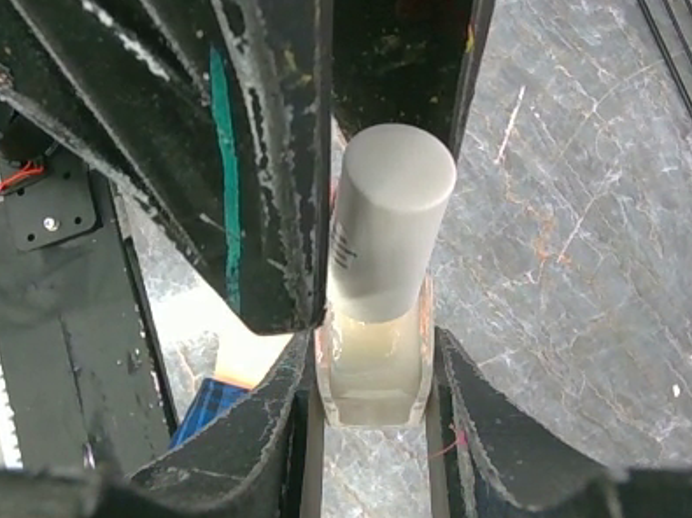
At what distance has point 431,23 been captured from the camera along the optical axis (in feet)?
0.305

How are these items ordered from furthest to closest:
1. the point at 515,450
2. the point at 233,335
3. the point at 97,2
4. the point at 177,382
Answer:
the point at 177,382 > the point at 233,335 > the point at 515,450 > the point at 97,2

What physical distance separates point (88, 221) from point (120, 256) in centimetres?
3.8

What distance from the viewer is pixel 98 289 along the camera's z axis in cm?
55.1

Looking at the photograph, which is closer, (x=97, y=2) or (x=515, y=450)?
(x=97, y=2)

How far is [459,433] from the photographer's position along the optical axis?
0.359 feet

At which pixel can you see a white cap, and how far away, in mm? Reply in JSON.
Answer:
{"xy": [391, 223], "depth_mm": 90}

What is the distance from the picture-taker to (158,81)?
74mm

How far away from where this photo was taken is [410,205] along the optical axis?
0.089 metres

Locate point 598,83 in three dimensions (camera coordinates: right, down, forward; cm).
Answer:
(19.9, -13.9, 52.5)

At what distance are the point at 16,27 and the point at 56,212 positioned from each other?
51.6 cm

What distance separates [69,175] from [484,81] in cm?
34.3

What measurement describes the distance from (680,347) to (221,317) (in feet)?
1.119

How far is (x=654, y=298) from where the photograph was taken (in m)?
0.488

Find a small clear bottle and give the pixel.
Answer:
(377, 373)

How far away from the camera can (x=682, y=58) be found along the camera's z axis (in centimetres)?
51.7

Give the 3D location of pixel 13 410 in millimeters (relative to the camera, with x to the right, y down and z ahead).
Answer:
(-255, 116, 541)

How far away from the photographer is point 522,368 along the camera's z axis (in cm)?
49.3

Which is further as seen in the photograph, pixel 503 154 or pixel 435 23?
pixel 503 154
